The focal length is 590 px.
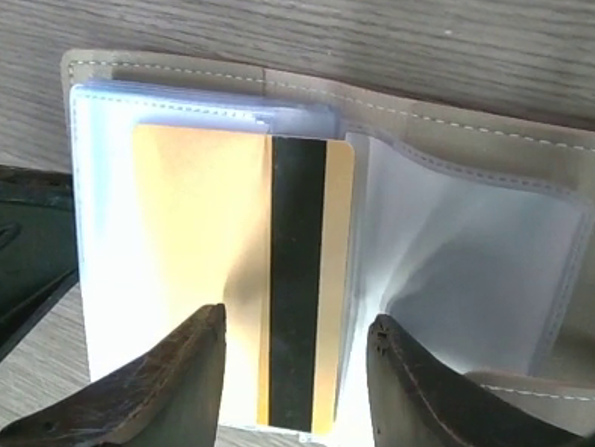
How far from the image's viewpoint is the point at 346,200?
13.7 centimetres

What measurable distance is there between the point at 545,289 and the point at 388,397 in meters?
0.046

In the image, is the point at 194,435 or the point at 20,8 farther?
the point at 20,8

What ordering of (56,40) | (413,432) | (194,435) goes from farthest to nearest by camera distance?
(56,40) > (194,435) > (413,432)

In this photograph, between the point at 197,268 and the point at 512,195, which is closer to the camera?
the point at 512,195

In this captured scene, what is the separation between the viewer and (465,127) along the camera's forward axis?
5.13 inches

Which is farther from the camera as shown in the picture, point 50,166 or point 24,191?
point 50,166

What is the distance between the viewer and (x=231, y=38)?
153 mm

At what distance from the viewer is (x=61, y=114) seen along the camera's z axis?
0.189m

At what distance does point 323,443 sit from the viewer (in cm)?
17.5

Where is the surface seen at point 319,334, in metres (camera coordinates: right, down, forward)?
(0.006, 0.028, 0.149)

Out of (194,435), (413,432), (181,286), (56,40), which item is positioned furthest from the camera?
(56,40)

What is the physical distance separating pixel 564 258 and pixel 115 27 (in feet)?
0.434

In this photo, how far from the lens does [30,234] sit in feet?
0.515

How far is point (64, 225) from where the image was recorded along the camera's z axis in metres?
0.163

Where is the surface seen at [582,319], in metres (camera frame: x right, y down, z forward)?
(0.062, 0.021, 0.127)

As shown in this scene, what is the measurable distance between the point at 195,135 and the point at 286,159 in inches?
0.88

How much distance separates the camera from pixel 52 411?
0.082 m

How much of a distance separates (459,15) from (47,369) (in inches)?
7.96

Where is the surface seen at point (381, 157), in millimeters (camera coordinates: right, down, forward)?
(20, -15, 139)

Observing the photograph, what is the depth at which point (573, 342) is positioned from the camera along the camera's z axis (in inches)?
5.08

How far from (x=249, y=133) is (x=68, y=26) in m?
0.078

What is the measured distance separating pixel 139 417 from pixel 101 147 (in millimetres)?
86
